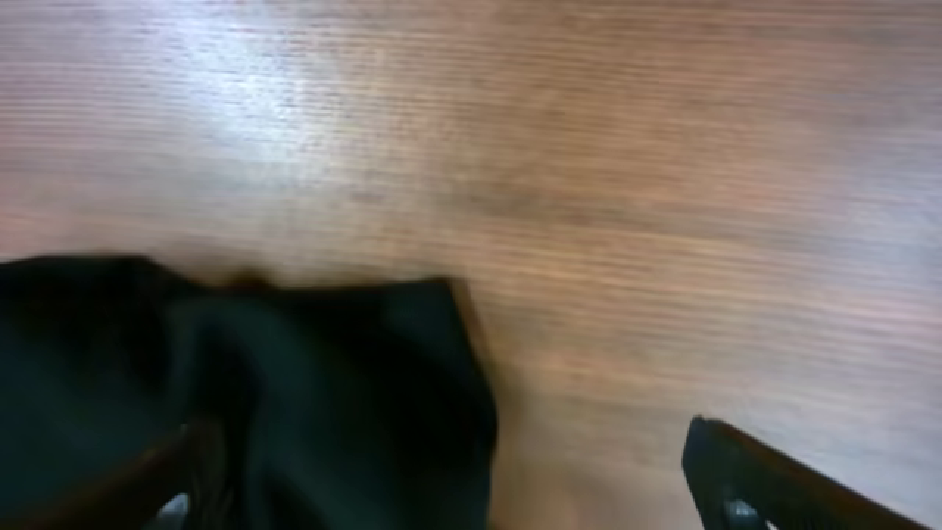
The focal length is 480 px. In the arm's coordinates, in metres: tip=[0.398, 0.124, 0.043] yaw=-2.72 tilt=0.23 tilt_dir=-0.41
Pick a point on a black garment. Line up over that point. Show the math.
Black garment: at (331, 373)
Where the gripper would land: (493, 335)
Offset right in the picture ≈ -0.048 m
Offset up in the picture ≈ -0.011 m
Picture right, in the arm's axes = (cos(yaw), sin(yaw)) = (cos(-2.72), sin(-2.72)) = (-0.912, -0.409)
Picture up, in the arm's axes = (-sin(yaw), cos(yaw)) = (0.409, -0.912)
Move = offset right · picture right + offset up · picture up = -0.048 · (-0.912, -0.409) + (-0.011) · (0.409, -0.912) = (0.039, 0.030) m
Target = tip + move = (0.398, 0.124) + (0.039, 0.030) = (0.437, 0.154) m
Length of the move = √(0.039² + 0.030²) = 0.049 m
Lined up before the move (within 0.02 m)? 0.049 ≥ 0.02, so no
